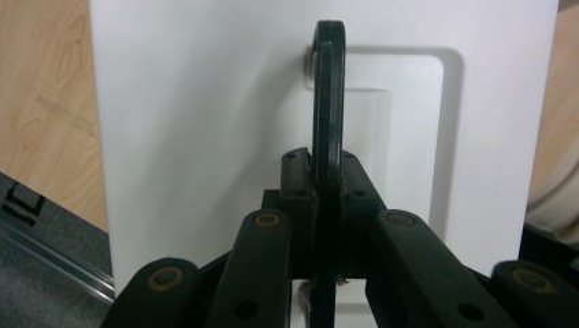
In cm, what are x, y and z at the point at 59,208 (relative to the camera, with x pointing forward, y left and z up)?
(100.0, 78.2, -15.1)

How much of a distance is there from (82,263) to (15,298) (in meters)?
0.296

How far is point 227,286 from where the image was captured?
0.176ft

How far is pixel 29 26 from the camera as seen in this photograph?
0.843 ft

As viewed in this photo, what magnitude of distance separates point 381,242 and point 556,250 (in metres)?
0.430

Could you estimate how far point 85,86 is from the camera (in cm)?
26.2

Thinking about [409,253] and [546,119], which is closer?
[409,253]

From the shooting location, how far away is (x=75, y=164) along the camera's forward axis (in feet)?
0.902

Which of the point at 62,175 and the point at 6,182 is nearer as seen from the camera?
the point at 62,175

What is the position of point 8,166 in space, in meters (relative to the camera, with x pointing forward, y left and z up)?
(0.278, 0.265, -0.002)

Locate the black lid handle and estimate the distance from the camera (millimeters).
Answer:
(327, 103), 81 millimeters

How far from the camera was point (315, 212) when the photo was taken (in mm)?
80

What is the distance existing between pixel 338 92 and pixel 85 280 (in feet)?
4.174

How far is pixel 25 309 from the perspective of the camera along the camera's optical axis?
106.1 cm

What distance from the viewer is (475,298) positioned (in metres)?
0.050

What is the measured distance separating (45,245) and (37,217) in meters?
0.099

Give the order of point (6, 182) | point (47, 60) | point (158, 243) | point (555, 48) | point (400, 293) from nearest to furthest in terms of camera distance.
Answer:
point (400, 293) < point (158, 243) < point (555, 48) < point (47, 60) < point (6, 182)

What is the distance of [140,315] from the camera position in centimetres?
4.9
